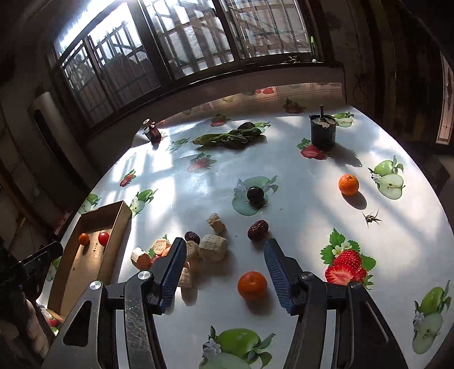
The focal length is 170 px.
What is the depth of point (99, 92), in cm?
126.5
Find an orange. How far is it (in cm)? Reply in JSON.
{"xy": [252, 284], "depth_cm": 16.5}
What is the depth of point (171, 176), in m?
0.41
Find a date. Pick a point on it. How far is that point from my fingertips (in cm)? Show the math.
Where the fingertips would meet: pixel (225, 243), depth ≈ 12.9 cm
Date: pixel (257, 229), depth ≈ 22.0 cm
Ahead = object depth - fingertip depth = 22.0 - 12.9 = 9.1 cm
Right of the fingertips ≈ 4.2 cm
Down from the fingertips ≈ 0.7 cm
Total distance = √(ahead² + right² + down²) = √(9.1² + 4.2² + 0.7²) = 10.0 cm
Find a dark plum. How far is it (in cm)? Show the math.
Position in the image: (256, 195)
Edge pixels: (255, 186), (255, 207)
Span in the image = 207 - 186 = 21 px
Real span ≈ 3.2 cm
Depth = focal length · real span / span in the image = 170 · 3.2 / 21 = 25.9 cm
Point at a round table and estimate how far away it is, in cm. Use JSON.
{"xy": [298, 199], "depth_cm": 25.3}
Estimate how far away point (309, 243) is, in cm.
19.8
